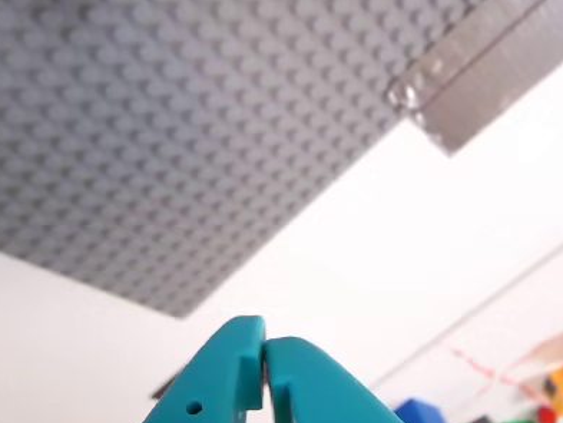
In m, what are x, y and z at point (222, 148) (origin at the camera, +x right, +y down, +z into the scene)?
(-0.019, -0.020, 0.161)

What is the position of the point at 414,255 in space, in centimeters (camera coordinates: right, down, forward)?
(6.1, 2.1, 22.9)

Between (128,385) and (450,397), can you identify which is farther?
(450,397)

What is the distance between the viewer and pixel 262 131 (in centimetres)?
15.9

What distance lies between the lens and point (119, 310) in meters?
0.20

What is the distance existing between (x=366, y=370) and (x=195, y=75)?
19.6cm

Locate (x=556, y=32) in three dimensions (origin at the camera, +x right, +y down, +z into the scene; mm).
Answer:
(93, -61, 168)

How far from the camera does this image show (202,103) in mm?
148

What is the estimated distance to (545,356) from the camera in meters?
0.33

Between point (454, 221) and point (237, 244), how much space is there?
9.8cm

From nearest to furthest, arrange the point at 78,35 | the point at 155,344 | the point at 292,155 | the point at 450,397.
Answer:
1. the point at 78,35
2. the point at 292,155
3. the point at 155,344
4. the point at 450,397

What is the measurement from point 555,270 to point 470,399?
0.384ft

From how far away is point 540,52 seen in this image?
0.17 metres

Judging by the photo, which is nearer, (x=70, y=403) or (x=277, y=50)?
(x=277, y=50)

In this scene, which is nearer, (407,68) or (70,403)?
(407,68)

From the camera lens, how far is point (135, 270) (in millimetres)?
190

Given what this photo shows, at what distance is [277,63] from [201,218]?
64 mm

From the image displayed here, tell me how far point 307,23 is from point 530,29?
0.08 meters

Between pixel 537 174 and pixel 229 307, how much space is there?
0.14 m

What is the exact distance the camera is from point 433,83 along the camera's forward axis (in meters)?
0.17

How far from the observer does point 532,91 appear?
18.3cm

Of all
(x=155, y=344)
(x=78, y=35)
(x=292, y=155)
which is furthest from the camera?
(x=155, y=344)

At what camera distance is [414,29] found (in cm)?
15.1
